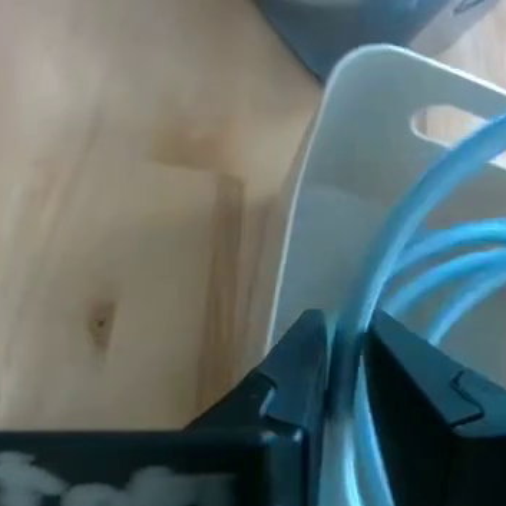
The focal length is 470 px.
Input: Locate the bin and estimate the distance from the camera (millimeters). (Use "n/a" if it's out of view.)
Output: 341,188, 206 mm
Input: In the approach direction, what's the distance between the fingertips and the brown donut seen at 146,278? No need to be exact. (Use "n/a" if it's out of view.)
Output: n/a
